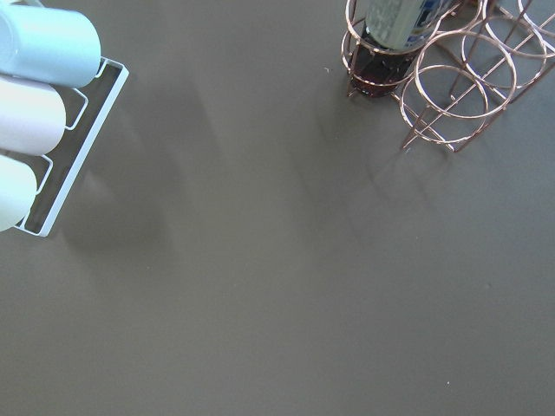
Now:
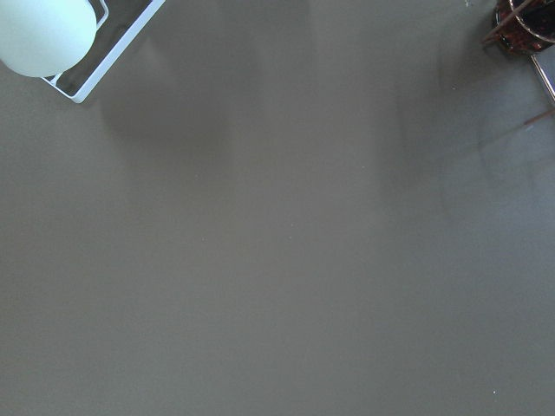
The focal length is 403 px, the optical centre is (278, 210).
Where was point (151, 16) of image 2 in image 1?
[87, 154]
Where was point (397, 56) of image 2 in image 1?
[284, 127]
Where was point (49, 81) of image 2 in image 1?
[19, 227]
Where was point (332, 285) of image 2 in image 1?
[281, 326]
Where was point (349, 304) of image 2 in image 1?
[300, 339]
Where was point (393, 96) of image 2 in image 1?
[289, 158]
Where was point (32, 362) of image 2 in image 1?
out of view
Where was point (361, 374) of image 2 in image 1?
[326, 398]
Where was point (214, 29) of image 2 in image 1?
[137, 148]
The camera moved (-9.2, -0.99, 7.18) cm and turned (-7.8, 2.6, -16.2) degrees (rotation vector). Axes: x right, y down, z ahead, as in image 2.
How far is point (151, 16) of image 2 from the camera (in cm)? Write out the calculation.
Match in image 1: (87, 154)
Lens distortion: small
Corrected for the turn = (87, 154) rotated by (7.8, -2.6, 16.2) degrees = (89, 38)
Disparity in x = 89 − 151 = -62 px
Pixels from centre = 89 − 278 = -189 px
Depth = (focal length × move right − pixels from centre × move ahead) ÷ disparity = (403 × (-9.2) − (-189) × 7.18) ÷ (-62) = (-3707.6 − (-1357.02)) ÷ (-62) = -2350.58 ÷ (-62) = 37.9 cm
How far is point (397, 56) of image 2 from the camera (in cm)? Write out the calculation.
Match in image 1: (284, 127)
Lens distortion: small
Corrected for the turn = (284, 127) rotated by (7.8, -2.6, 16.2) degrees = (297, 71)
Disparity in x = 297 − 397 = -100 px
Pixels from centre = 297 − 278 = 19 px
Depth = (focal length × move right − pixels from centre × move ahead) ÷ disparity = (403 × (-9.2) − 19 × 7.18) ÷ (-100) = (-3707.6 − 136.42) ÷ (-100) = -3844.02 ÷ (-100) = 38.4 cm
